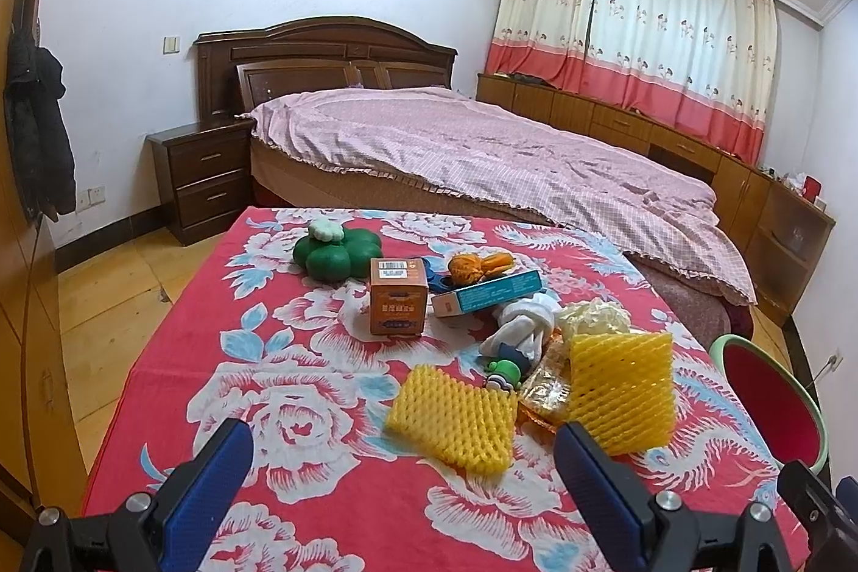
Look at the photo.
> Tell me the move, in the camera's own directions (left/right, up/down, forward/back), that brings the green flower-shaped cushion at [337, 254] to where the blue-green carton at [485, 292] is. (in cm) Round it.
right by 13; down by 4; back by 6
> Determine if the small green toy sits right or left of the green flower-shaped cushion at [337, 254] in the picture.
right
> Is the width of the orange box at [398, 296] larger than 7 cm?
Nope.
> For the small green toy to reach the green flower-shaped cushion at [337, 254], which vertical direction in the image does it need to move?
up
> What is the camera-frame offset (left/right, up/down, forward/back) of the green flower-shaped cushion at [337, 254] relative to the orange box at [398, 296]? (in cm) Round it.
left by 6; up by 5; forward by 7
